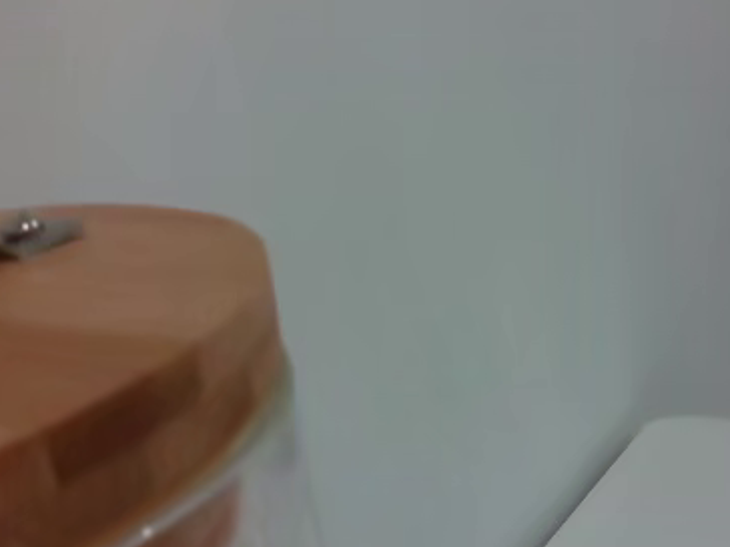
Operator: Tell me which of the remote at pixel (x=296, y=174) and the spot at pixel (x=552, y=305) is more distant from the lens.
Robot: remote not visible
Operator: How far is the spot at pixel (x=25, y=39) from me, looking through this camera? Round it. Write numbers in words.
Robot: fifteen inches
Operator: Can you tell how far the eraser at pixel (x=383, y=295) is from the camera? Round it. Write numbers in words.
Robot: can't see any eraser
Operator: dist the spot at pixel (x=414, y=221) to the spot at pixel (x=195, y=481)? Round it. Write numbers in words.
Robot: seventeen inches
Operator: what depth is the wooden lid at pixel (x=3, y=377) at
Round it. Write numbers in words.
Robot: five inches
